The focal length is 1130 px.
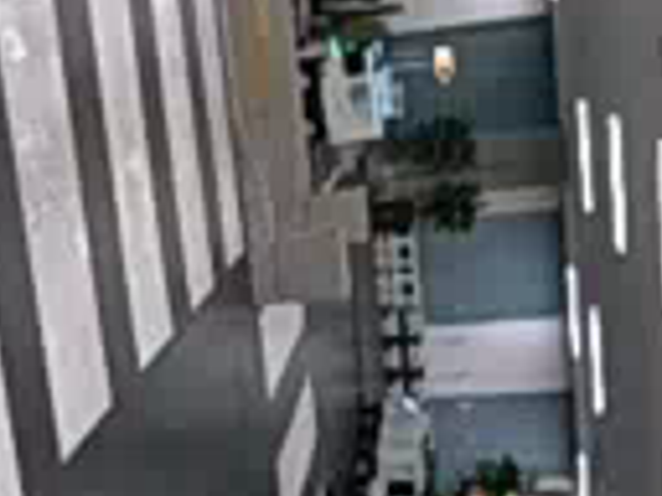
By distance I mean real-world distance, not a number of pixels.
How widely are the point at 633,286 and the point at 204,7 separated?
563.8 cm

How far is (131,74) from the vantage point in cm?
442.6

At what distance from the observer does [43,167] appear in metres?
3.33

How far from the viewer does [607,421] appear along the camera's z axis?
12337 millimetres

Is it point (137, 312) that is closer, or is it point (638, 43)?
point (137, 312)

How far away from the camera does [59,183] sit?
342.4 cm

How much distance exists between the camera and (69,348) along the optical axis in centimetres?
339.8

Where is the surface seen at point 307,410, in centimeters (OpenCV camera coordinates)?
(-20.3, 123.9, 863.5)

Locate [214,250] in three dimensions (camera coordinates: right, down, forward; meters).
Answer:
(-0.604, 0.013, 5.741)

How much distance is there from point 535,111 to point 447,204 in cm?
147.6

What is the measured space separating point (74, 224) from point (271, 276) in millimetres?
3343

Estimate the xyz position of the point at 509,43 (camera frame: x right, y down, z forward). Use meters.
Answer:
(2.007, -2.411, 14.182)

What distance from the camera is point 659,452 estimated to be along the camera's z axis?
9652mm

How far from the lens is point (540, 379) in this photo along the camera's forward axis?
47.490 feet

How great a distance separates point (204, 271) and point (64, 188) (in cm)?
196.8

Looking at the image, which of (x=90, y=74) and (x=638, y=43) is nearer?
(x=90, y=74)

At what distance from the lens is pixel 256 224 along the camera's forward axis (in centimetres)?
679.4

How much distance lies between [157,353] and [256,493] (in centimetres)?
210.6

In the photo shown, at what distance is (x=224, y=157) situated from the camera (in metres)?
6.16

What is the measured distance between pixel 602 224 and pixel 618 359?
1.38m
